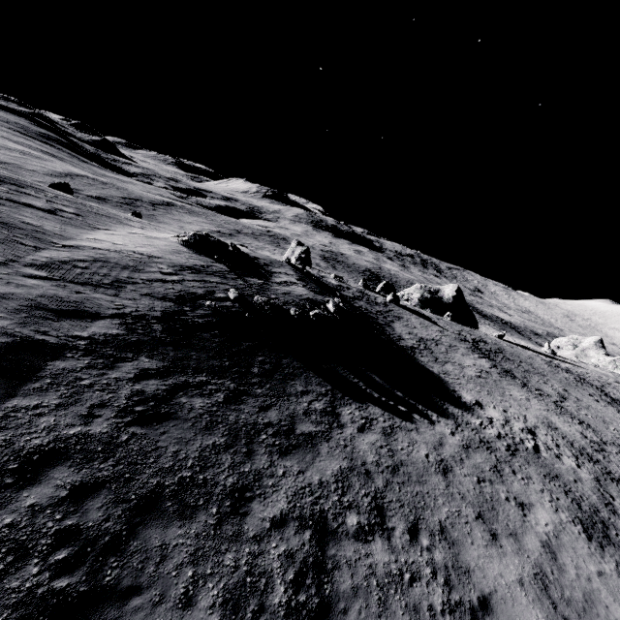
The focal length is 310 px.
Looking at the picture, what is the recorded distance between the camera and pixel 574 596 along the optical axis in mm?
8766

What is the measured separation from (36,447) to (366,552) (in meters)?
7.72

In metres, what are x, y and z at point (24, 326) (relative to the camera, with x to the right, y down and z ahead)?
(-8.48, 0.50, 9.22)

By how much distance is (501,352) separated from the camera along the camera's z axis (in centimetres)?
3722

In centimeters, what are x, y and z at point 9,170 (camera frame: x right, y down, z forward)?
(-4964, -2294, 5116)

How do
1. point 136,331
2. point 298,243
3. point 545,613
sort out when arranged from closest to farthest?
point 545,613 → point 136,331 → point 298,243

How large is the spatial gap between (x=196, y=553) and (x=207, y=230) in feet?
227

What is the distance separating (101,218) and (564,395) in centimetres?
4224

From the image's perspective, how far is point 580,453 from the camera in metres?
18.2

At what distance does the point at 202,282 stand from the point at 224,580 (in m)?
14.4

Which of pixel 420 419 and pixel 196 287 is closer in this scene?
pixel 420 419

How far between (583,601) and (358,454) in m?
7.07

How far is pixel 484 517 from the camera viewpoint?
1041 cm

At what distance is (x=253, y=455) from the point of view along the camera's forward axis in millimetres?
8891

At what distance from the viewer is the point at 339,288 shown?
3453cm

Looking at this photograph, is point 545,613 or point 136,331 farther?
point 136,331

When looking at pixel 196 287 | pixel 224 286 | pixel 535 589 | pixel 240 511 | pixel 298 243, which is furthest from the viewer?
pixel 298 243

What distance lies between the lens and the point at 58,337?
9.56 metres

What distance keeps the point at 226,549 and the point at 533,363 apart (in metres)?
43.0

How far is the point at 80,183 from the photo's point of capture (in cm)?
6347

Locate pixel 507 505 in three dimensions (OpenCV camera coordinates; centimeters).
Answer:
(729, 722, 1146)

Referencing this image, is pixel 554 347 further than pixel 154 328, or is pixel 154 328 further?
pixel 554 347

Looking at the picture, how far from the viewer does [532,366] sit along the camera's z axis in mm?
36125
